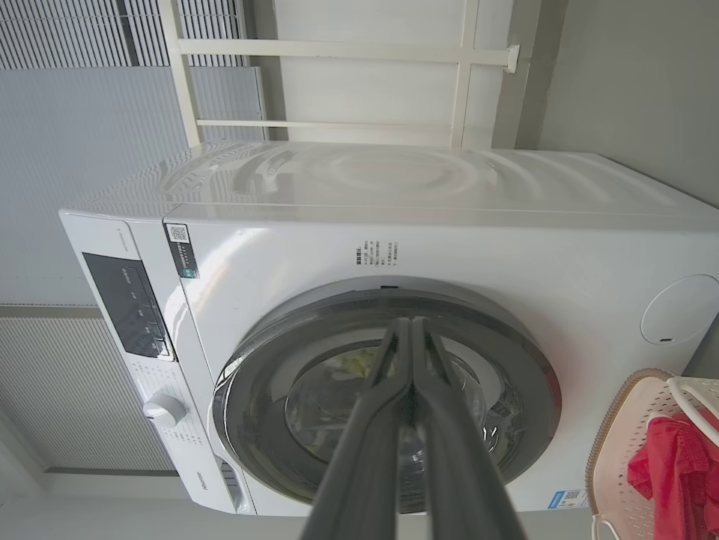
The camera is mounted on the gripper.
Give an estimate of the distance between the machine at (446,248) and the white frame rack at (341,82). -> 0.806 m
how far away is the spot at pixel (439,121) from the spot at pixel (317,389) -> 0.828 m
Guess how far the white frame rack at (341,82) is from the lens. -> 1.007 m
